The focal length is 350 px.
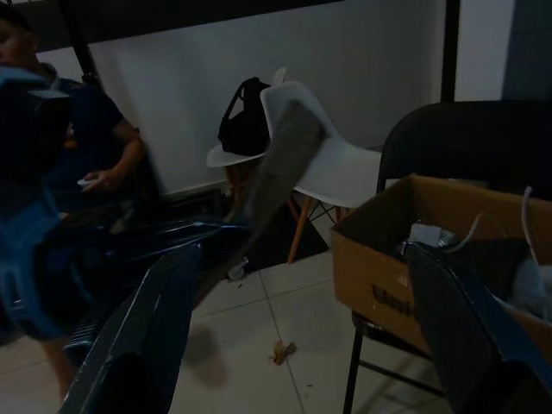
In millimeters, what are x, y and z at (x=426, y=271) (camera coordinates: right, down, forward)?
(41, 18, 94)

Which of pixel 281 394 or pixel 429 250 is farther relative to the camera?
pixel 281 394

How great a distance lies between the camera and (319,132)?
169 mm

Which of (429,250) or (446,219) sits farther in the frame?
(446,219)

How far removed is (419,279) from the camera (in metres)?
0.099

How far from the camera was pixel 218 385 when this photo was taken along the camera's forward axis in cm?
99.8

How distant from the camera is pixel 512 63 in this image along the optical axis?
0.709 m

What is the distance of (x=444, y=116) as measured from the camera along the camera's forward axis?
0.769 meters

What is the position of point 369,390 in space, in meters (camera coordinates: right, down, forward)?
(0.245, 0.487, 0.910)

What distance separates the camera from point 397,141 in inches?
31.97

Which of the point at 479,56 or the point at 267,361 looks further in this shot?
the point at 267,361

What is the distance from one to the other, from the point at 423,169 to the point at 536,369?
2.550 ft

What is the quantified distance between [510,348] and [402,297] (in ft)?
1.781

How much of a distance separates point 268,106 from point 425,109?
22.40 inches

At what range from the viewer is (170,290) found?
8.3cm

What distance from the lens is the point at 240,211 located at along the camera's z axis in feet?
0.523

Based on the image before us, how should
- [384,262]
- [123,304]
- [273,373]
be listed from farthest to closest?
[273,373] > [384,262] > [123,304]

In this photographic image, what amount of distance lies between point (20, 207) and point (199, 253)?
0.289 feet

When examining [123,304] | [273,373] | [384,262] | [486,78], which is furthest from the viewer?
[273,373]

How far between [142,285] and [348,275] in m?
0.615

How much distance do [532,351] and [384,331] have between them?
66.4 centimetres

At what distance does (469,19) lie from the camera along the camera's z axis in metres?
0.746

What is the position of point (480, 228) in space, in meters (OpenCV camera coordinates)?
(0.394, 0.049, 0.673)
